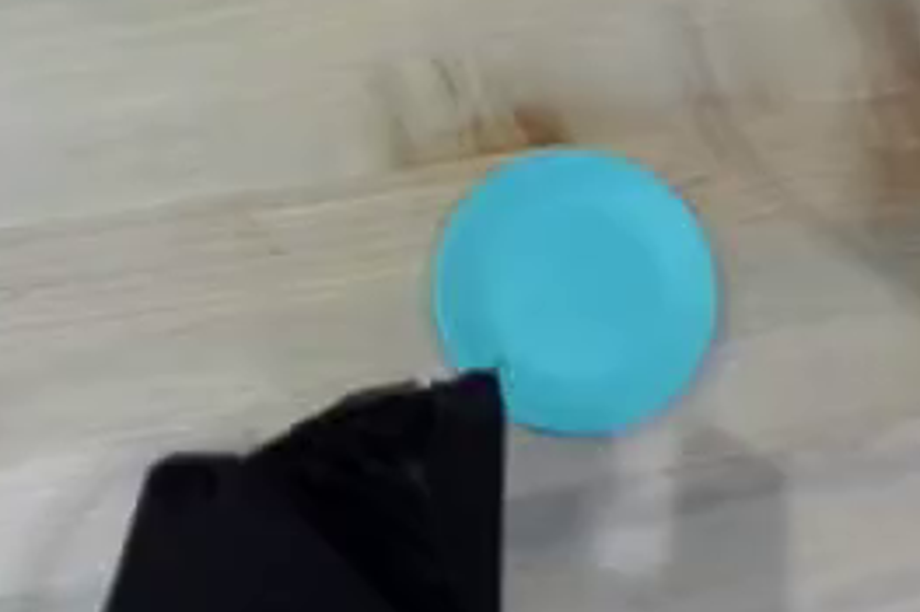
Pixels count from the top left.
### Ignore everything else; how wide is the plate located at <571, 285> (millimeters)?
113 millimeters

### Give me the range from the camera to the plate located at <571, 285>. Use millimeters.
512 millimeters

